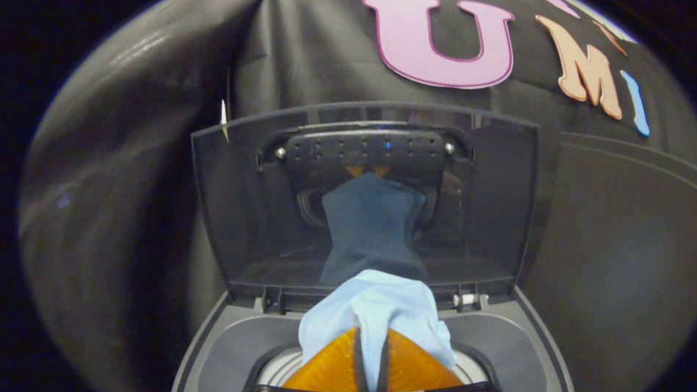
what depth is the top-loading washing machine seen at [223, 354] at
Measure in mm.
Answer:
162
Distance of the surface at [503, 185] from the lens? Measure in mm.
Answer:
201
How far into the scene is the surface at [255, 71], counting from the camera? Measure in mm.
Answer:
372
